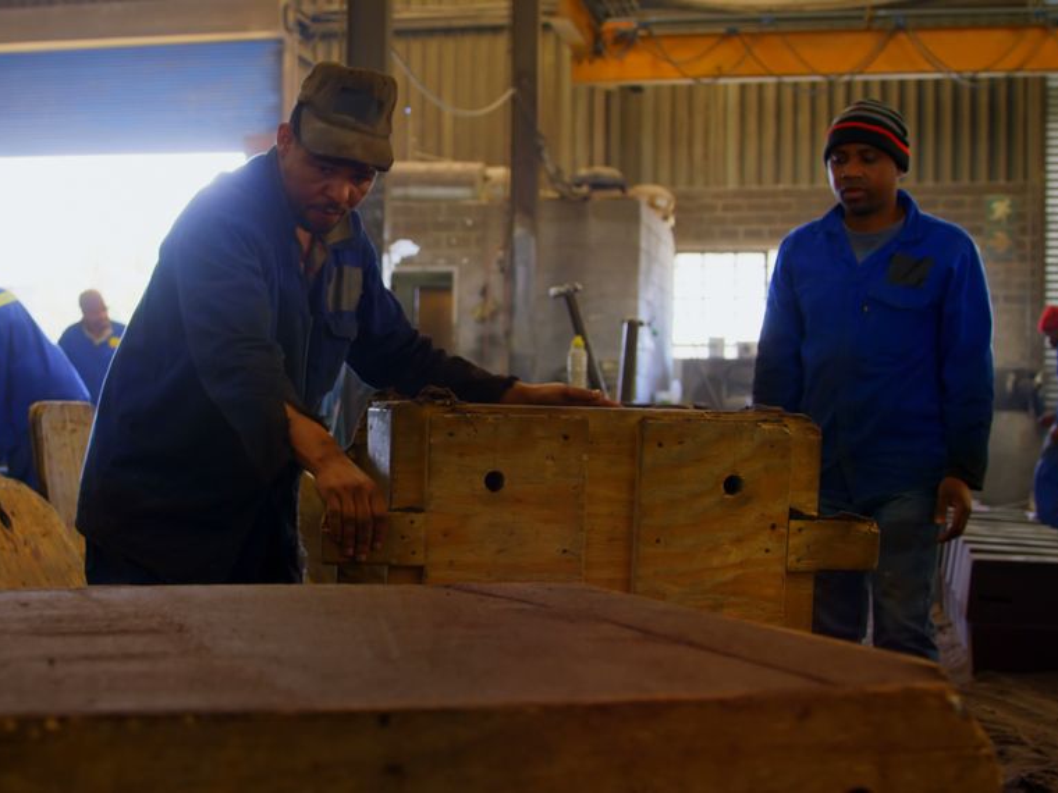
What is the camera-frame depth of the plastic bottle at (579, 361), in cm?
928.1
